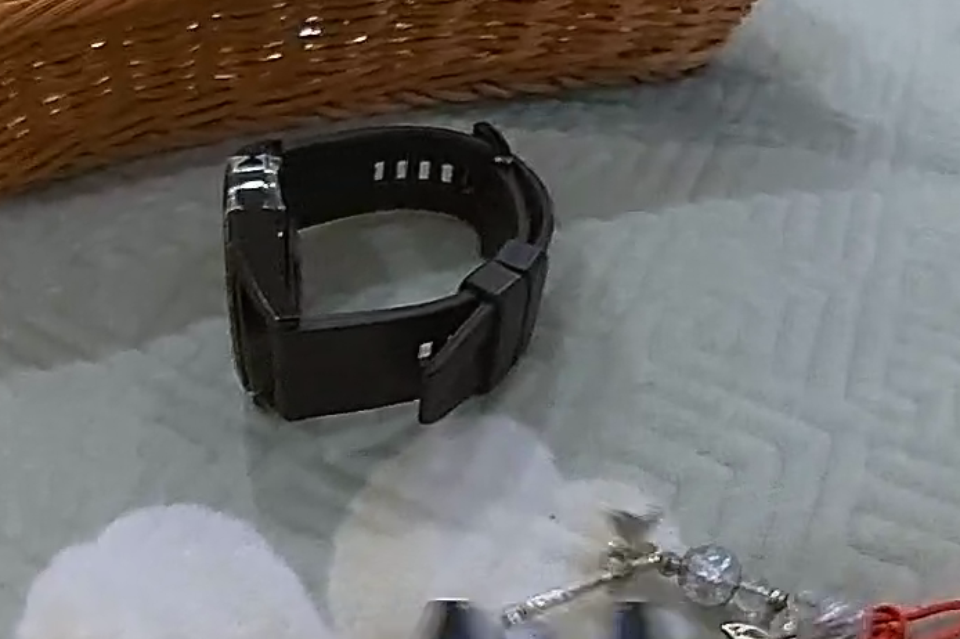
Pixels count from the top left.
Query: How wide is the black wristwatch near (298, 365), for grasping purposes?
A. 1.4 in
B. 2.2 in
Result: B
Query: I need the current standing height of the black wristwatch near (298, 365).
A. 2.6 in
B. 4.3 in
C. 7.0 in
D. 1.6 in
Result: D
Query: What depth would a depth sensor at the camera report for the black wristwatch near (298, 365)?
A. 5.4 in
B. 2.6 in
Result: A
